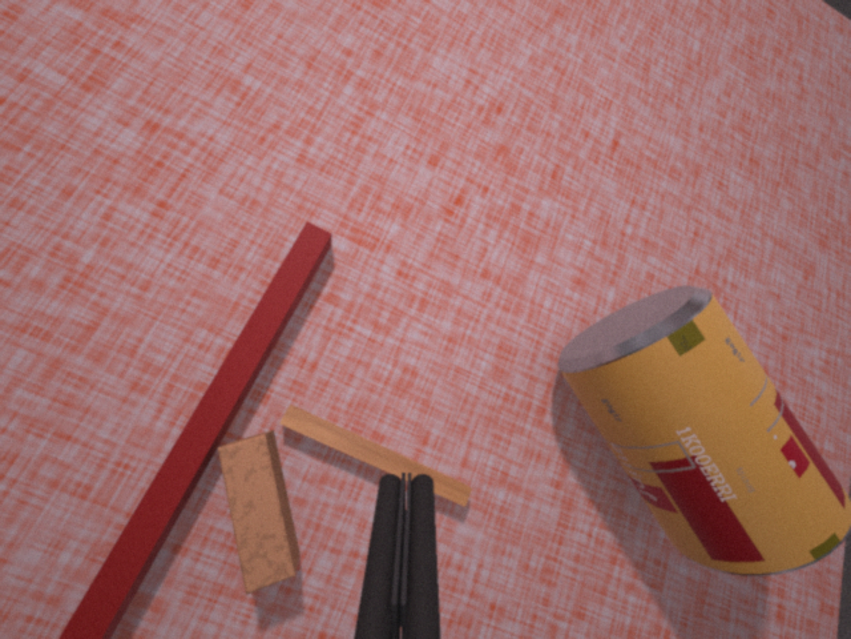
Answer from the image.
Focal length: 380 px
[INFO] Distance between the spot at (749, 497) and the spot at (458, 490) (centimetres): 11.5
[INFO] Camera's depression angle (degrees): 73
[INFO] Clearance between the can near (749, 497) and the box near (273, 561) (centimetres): 13.6
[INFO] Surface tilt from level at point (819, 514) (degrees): 5
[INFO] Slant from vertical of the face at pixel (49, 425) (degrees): 90
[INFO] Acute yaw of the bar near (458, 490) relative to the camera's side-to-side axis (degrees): 25
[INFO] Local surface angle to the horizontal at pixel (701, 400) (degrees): 27
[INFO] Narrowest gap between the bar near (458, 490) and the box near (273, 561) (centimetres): 0.5
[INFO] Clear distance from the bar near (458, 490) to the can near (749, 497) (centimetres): 6.7
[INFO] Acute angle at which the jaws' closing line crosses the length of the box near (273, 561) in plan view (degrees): 74
